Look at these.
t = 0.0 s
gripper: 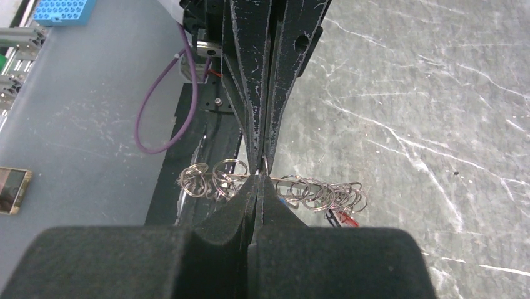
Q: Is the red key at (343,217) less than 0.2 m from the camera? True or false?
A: False
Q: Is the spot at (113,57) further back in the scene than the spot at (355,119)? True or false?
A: True
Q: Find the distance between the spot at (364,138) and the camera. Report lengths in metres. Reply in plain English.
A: The range from the camera to the spot at (364,138) is 0.395 m.
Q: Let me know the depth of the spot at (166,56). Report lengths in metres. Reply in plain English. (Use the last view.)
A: Seen from the camera, the spot at (166,56) lies at a depth of 0.511 m.
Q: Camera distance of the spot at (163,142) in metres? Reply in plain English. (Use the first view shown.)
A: Measured from the camera, the spot at (163,142) is 0.453 m away.
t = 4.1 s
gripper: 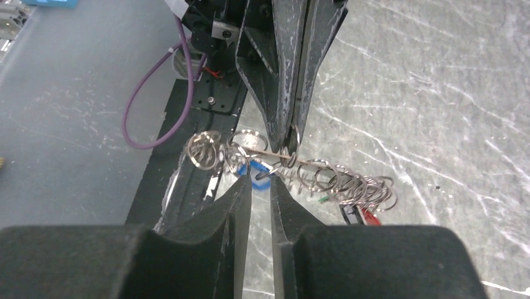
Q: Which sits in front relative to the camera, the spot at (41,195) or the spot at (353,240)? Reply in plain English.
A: Between the spot at (353,240) and the spot at (41,195), the nearer to the camera turns out to be the spot at (353,240).
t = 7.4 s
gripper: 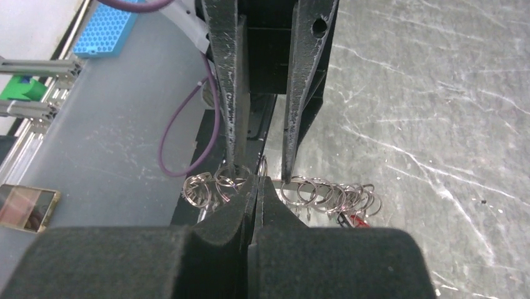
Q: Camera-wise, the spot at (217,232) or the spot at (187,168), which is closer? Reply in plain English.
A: Of the spot at (217,232) and the spot at (187,168), nearest the camera position is the spot at (217,232).
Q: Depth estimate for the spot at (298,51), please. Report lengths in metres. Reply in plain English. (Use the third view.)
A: The spot at (298,51) lies at roughly 0.139 m from the camera.
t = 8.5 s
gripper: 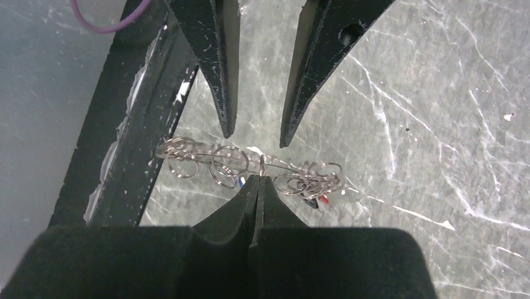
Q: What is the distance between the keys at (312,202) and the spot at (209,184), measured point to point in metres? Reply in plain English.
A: Between the keys at (312,202) and the spot at (209,184), the distance is 0.150 m.
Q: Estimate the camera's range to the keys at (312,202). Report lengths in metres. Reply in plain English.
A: Looking through the camera, the keys at (312,202) are about 0.391 m away.
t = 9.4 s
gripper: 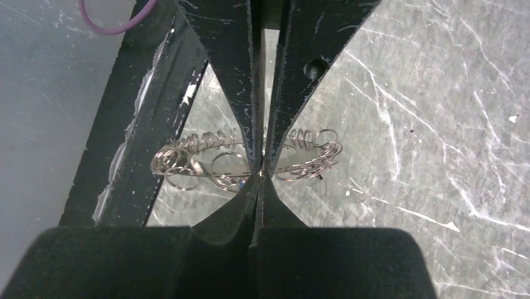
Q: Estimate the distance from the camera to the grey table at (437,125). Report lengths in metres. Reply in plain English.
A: From the lens, the grey table at (437,125) is about 0.386 m away.
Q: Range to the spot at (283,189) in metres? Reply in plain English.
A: From the lens, the spot at (283,189) is about 0.393 m away.
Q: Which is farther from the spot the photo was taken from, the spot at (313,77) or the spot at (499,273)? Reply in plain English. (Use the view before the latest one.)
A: Between the spot at (313,77) and the spot at (499,273), the object deeper in the scene is the spot at (499,273).
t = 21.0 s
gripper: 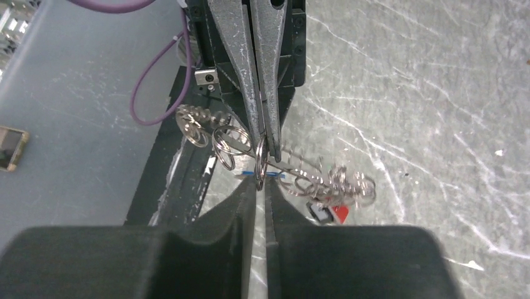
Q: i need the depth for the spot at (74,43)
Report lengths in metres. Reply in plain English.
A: The distance from the camera to the spot at (74,43) is 0.559 m.
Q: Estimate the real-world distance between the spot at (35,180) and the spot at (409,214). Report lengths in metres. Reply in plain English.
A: The spot at (35,180) and the spot at (409,214) are 0.654 m apart.
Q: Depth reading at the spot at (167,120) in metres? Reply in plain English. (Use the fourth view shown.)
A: From the lens, the spot at (167,120) is about 0.379 m away.
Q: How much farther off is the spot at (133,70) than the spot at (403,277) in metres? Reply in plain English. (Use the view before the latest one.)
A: The extra depth of the spot at (133,70) over the spot at (403,277) is 0.347 m.
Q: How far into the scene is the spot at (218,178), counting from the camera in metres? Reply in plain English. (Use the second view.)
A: The z-distance from the camera to the spot at (218,178) is 0.410 m.
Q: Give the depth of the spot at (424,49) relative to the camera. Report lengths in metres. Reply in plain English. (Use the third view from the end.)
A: The distance from the camera to the spot at (424,49) is 0.377 m.
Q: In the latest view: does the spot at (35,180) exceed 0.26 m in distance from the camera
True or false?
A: True
